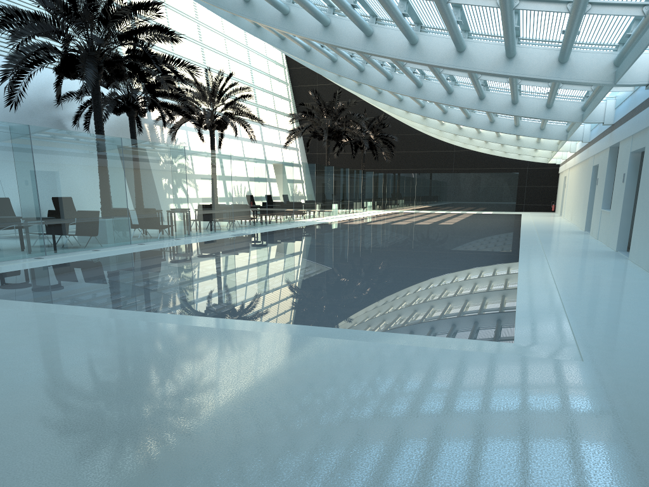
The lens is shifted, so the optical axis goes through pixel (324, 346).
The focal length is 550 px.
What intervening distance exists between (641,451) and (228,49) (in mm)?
36635

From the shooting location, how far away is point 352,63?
16.2 m

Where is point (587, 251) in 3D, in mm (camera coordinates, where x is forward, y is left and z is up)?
(13277, -6327, 2280)

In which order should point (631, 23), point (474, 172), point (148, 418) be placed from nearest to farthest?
point (148, 418) < point (631, 23) < point (474, 172)

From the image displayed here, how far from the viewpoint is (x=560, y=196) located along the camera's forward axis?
113 ft

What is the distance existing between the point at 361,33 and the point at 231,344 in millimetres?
9102

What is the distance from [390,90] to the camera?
17162mm

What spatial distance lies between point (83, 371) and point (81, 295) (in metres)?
3.85

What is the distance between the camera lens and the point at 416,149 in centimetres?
4089

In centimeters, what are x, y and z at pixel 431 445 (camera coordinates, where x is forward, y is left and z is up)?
(309, -60, -55)

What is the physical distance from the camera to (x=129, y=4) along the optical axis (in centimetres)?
1375

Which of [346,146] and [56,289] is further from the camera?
[346,146]

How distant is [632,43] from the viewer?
336 inches

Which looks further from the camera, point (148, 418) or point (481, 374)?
point (481, 374)

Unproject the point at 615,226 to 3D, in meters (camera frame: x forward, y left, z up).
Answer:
(13.74, -7.23, 2.98)

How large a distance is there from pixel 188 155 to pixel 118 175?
3340mm

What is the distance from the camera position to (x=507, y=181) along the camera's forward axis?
38254 millimetres

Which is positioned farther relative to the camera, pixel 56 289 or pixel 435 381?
pixel 56 289

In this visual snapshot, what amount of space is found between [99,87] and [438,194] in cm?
2952

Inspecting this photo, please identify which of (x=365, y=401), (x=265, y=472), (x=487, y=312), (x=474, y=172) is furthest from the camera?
(x=474, y=172)

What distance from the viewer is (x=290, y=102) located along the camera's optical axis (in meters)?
42.0

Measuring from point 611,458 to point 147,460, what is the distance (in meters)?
2.46

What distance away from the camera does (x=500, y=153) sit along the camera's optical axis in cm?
3865
